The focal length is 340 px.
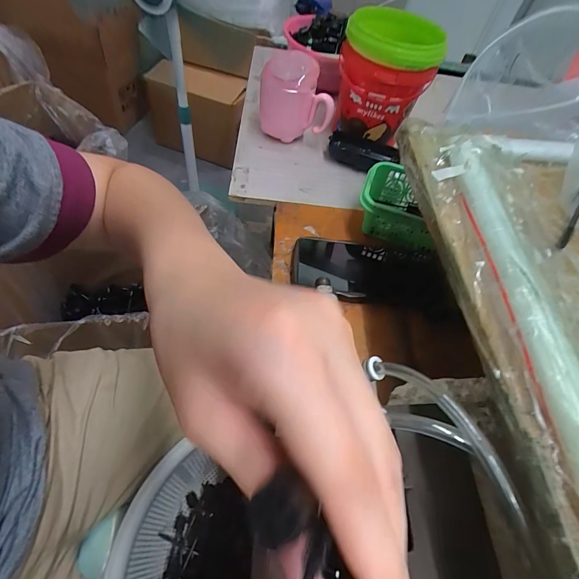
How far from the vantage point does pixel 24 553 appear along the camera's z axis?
29.0 cm

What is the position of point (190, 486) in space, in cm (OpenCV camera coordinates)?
(-13.9, 27.7, 47.6)

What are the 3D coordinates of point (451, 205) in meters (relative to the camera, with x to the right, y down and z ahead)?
(0.126, -0.066, 0.265)

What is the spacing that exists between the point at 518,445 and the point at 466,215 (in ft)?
0.518

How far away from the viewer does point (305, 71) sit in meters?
0.447

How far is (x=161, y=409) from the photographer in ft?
1.350

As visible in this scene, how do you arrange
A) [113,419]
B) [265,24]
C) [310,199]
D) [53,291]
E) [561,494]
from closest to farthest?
[561,494]
[113,419]
[310,199]
[53,291]
[265,24]

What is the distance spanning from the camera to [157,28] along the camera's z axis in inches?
33.49

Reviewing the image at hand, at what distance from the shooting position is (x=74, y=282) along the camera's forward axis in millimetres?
913

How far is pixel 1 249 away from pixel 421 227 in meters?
0.376

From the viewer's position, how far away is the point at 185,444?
1.381ft

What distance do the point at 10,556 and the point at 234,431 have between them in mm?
332

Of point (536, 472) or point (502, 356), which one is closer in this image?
point (536, 472)

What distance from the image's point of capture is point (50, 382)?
15.31 inches

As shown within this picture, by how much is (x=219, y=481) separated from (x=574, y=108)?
2.012 ft

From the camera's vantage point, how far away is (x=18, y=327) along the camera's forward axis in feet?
1.820

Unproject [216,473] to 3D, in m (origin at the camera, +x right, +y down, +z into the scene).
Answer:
(-0.106, 0.267, 0.490)

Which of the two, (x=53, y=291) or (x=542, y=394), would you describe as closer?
(x=542, y=394)

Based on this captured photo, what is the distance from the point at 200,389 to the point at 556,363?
0.177 m

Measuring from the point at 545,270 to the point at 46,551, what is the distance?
0.486 metres

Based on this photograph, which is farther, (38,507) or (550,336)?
(38,507)

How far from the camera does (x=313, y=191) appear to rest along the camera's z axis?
1.565 ft

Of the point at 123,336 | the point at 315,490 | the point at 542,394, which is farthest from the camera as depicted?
the point at 123,336
